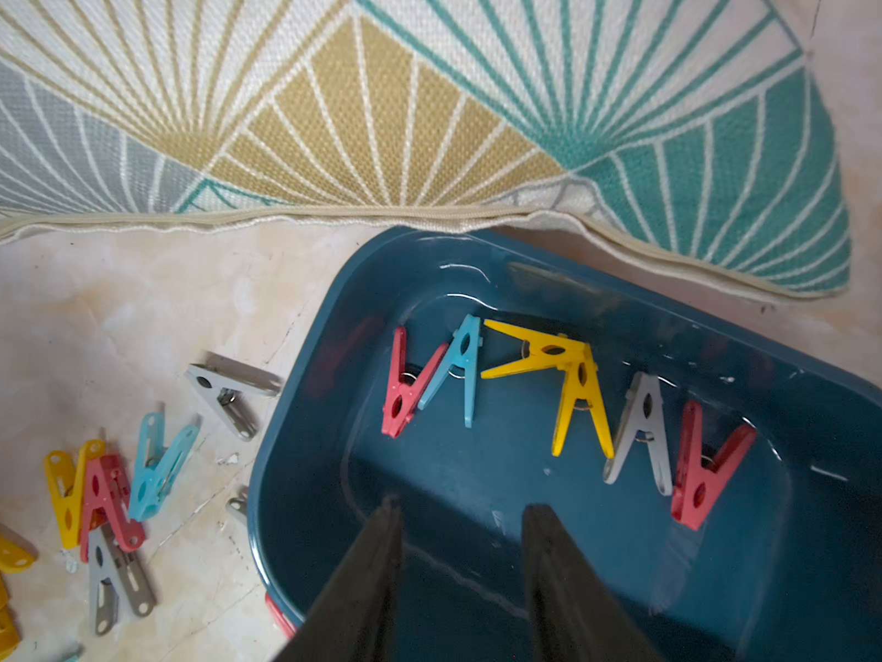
Taking the grey clothespin at (x=117, y=575) as reference, the blue clothespin at (x=462, y=352) appears on the right side in the photo.
Looking at the image, the blue clothespin at (x=462, y=352) is positioned relative to the grey clothespin at (x=117, y=575) in this vertical direction: up.
The gripper lines up with the yellow clothespin at (x=558, y=352) by moving to the right.
the on-screen vertical direction for getting the grey clothespin at (x=117, y=575) to the yellow clothespin at (x=558, y=352) is up
